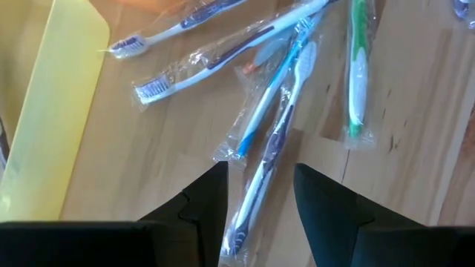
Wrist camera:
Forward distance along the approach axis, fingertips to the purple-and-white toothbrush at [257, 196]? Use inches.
2.7 inches

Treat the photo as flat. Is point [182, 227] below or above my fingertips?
below

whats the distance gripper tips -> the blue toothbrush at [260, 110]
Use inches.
3.5 inches

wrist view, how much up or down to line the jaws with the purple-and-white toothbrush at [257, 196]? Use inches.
down: 2.2 inches

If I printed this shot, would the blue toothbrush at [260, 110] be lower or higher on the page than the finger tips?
higher

